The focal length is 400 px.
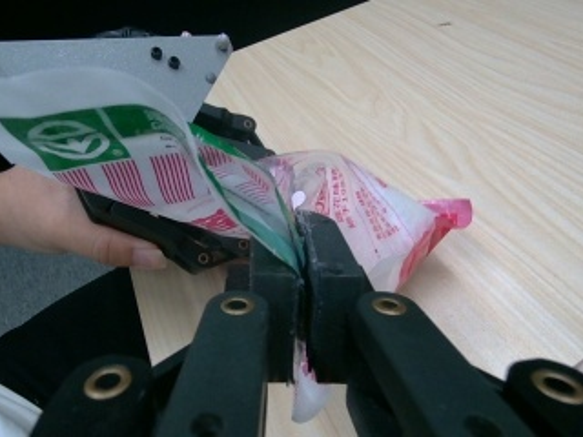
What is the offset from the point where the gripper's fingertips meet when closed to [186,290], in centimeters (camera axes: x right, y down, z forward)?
(-6.8, 4.1, 14.5)

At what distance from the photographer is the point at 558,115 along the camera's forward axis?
1.059 ft

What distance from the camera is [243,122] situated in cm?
21.8

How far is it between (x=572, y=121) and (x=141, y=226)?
322 millimetres

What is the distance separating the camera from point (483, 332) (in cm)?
22.0

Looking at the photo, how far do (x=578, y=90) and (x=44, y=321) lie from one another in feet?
1.740

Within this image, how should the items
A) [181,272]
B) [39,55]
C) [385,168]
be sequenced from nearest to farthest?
[39,55] < [181,272] < [385,168]

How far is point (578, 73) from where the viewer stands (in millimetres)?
354

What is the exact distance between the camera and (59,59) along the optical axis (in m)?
0.122

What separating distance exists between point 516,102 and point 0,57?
35.6 centimetres

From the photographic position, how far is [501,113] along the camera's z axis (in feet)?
1.090

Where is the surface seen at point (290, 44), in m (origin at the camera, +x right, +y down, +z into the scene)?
(-0.002, -0.200, 0.455)

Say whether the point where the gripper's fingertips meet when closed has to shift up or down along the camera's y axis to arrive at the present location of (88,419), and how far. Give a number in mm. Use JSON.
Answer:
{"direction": "down", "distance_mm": 19}

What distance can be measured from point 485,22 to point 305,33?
189 mm

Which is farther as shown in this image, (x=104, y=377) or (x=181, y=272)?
(x=181, y=272)

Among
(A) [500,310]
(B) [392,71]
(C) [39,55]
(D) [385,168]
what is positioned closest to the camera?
(C) [39,55]

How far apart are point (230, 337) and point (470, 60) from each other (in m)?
0.406

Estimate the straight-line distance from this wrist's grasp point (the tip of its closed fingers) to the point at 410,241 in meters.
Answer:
0.087

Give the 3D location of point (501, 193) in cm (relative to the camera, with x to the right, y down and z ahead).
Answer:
(14.1, -1.7, 27.9)

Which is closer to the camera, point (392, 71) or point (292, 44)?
point (392, 71)

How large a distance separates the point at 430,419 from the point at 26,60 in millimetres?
141

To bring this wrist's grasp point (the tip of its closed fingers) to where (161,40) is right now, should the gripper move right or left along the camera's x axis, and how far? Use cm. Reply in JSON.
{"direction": "left", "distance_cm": 4.6}

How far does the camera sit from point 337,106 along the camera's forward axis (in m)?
0.367

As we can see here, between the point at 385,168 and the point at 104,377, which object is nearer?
the point at 104,377

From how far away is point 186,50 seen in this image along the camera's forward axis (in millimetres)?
147

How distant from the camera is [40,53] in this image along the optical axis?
11.8 cm

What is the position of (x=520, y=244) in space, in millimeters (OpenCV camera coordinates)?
(138, 16, 252)
